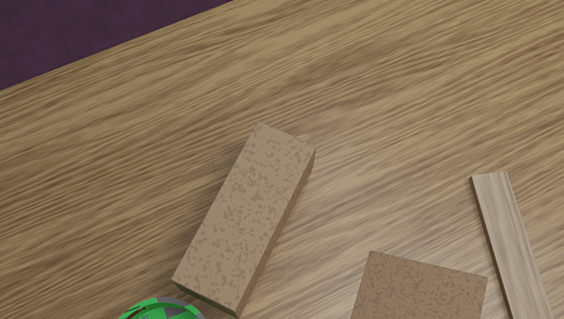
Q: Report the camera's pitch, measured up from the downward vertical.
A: 23 deg.
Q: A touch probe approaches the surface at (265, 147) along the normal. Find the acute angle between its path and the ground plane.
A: 90 deg.
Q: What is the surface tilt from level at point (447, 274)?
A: 21 deg.
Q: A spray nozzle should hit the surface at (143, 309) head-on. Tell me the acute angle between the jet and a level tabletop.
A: 4 deg.
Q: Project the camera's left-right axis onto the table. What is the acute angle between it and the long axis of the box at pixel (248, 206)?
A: 65 deg.
